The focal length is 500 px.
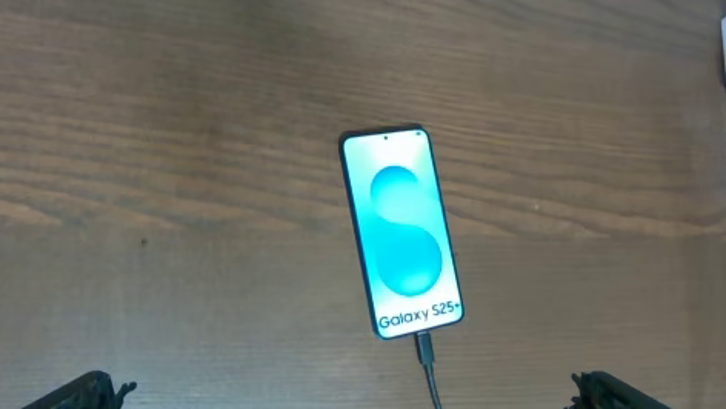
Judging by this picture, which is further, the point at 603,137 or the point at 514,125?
the point at 603,137

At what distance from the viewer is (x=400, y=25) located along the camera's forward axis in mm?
426

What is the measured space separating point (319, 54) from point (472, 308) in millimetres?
237

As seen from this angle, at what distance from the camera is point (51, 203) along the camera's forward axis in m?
0.32

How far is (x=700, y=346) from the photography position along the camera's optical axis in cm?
48.1

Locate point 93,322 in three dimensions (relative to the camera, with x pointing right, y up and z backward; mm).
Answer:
(-176, -77, -314)

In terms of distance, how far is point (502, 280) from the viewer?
0.42m

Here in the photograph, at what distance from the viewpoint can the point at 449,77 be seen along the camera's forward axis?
0.43 meters

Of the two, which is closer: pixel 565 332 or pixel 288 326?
pixel 288 326

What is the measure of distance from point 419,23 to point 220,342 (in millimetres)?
303

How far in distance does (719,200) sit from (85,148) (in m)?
0.58

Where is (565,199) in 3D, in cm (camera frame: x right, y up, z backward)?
(18.1, 0.4, -45.5)

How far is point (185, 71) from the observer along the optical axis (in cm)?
35.9

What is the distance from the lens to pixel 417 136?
405mm

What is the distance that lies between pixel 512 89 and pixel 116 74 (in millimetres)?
324

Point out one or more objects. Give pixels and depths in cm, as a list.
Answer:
- port (420, 334): 38.4 cm

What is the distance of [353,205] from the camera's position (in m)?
0.38
